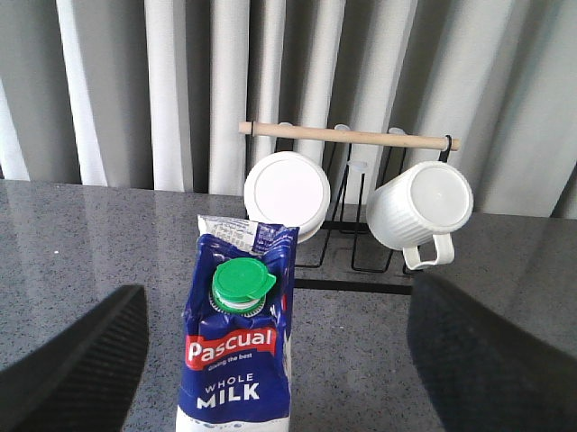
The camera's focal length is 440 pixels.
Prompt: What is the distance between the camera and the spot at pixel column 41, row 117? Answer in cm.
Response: 63.2 centimeters

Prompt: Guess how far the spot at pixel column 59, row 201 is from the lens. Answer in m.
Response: 0.630 meters

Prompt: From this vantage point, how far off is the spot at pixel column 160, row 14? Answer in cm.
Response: 55.0 centimeters

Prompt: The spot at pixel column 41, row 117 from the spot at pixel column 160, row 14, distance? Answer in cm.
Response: 23.7 centimeters

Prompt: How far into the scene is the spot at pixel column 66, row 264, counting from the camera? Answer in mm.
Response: 519 millimeters

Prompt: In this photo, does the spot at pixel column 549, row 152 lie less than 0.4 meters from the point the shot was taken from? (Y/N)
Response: N

